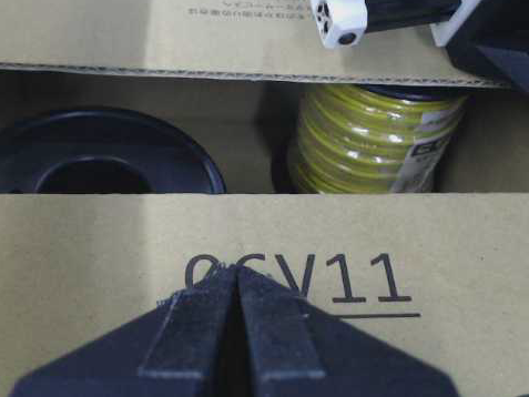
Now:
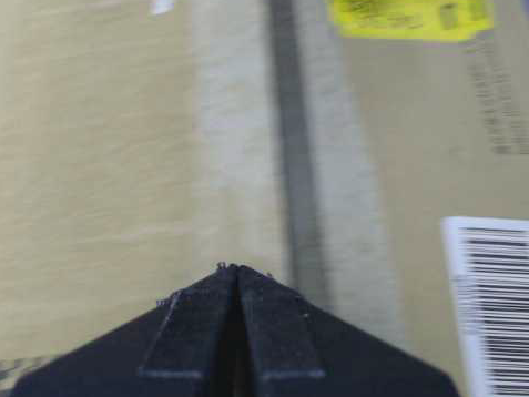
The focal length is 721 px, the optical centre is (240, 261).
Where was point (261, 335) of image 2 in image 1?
on the gripper
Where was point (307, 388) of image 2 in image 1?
on the gripper
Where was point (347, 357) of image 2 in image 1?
on the gripper
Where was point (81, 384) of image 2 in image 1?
on the gripper
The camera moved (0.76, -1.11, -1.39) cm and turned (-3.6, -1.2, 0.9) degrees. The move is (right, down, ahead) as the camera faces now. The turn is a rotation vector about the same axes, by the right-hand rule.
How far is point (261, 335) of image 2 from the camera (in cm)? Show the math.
Match in image 1: it moves with the camera, so can't triangulate
Depth ≈ 11.0 cm
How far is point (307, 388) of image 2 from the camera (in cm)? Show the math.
Match in image 1: it moves with the camera, so can't triangulate
Depth ≈ 9.3 cm
